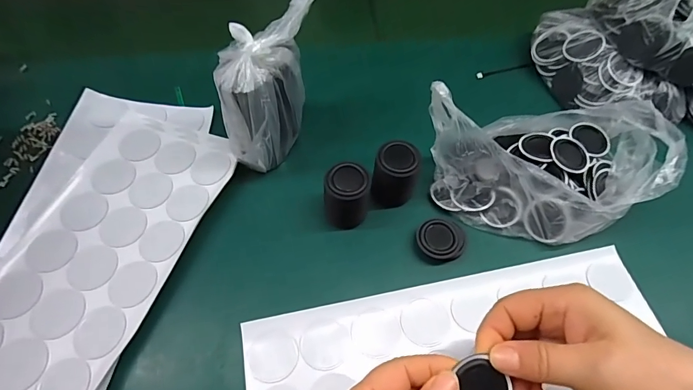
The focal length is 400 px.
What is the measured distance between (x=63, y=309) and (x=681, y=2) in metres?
0.630

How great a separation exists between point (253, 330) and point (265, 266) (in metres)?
0.056

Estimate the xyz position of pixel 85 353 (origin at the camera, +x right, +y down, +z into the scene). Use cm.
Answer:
(-19.7, 11.9, 30.1)

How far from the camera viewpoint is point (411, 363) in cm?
23.6

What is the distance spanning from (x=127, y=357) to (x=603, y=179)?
0.428m

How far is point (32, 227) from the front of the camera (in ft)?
1.155

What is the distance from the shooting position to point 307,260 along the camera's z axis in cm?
36.4

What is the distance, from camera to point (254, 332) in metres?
0.317

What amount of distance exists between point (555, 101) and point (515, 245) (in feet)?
0.637

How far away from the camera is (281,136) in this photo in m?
0.370

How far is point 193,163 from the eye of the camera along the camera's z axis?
15.53 inches

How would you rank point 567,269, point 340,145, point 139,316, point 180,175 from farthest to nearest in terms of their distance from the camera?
point 340,145 > point 180,175 > point 567,269 > point 139,316

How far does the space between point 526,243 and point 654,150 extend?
5.18 inches

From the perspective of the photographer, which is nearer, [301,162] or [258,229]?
[258,229]

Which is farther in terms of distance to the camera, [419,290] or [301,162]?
[301,162]

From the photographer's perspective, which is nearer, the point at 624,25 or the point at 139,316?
the point at 139,316

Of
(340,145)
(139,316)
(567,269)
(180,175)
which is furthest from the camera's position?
(340,145)

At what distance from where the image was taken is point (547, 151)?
36.8 cm

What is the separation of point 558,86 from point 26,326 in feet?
1.822

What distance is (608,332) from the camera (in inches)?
8.23

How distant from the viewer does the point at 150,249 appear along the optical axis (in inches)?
13.59

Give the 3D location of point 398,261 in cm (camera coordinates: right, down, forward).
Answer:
(4.9, 6.3, 37.6)

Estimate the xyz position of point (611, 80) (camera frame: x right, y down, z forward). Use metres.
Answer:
(0.273, -0.118, 0.409)
